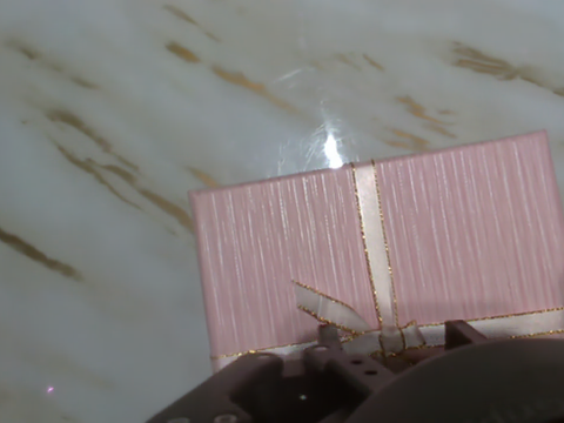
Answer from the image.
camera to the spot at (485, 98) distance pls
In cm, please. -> Looks like 29 centimetres.
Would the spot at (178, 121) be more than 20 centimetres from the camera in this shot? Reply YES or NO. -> YES
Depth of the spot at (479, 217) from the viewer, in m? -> Maybe 0.21 metres.
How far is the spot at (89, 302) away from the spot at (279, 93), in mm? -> 156 millimetres
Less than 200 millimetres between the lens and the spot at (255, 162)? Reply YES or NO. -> NO
